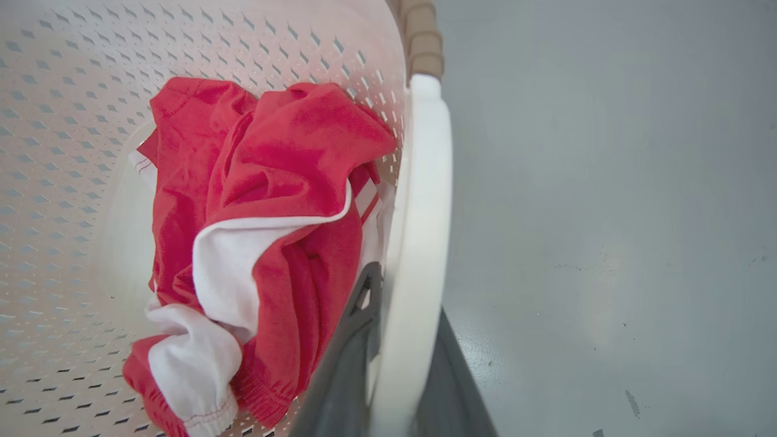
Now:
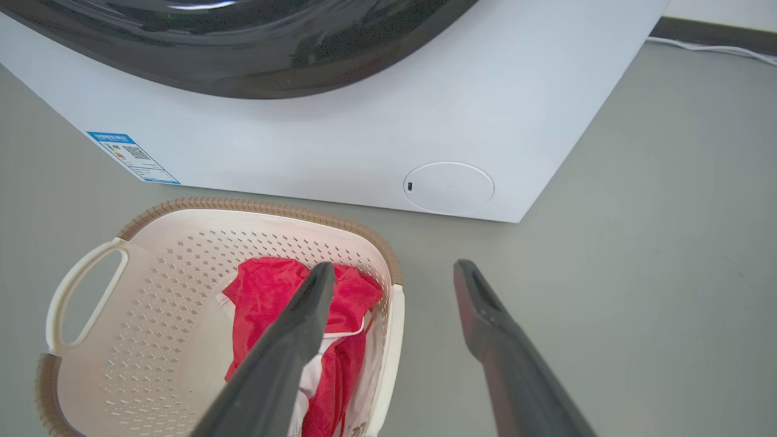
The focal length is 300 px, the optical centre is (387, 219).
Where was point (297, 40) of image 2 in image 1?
out of view
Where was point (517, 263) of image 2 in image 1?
[697, 157]
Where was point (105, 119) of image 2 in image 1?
out of view
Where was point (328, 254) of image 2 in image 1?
[301, 72]
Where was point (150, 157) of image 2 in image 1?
out of view
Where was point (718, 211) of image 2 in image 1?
out of view
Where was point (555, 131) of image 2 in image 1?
out of view
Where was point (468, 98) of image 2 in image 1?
out of view
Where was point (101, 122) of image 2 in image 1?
out of view
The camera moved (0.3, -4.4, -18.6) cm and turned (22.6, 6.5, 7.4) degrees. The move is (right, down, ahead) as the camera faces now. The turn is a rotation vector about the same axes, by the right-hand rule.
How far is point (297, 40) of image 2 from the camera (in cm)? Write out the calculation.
In image 1: out of view, so can't triangulate
Depth by eye ≈ 20.0 cm
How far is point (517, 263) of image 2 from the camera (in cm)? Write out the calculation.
In image 1: (697, 157)
Lens distortion: too large to triangulate
Depth by eye ≈ 39.9 cm
